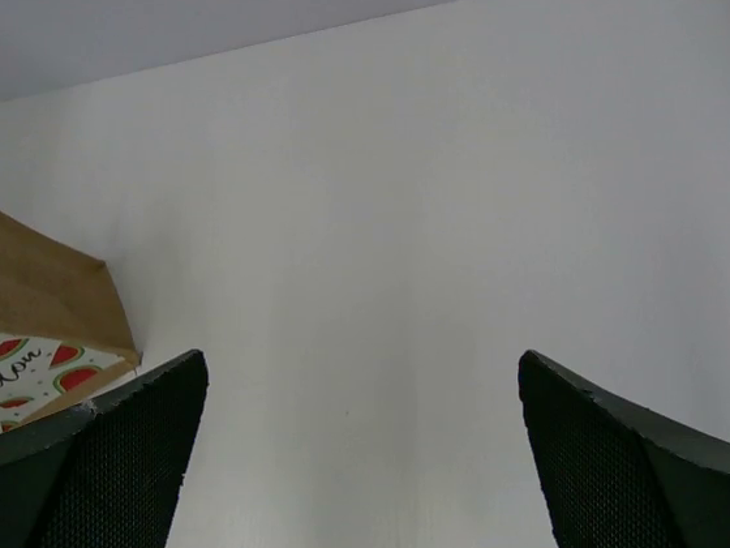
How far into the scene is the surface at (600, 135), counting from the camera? About 18.2 inches from the camera.
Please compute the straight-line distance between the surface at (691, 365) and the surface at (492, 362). About 5.8 inches apart.
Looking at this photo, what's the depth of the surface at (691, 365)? It's 14.7 inches away.
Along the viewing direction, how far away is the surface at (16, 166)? Maybe 26.4 inches.
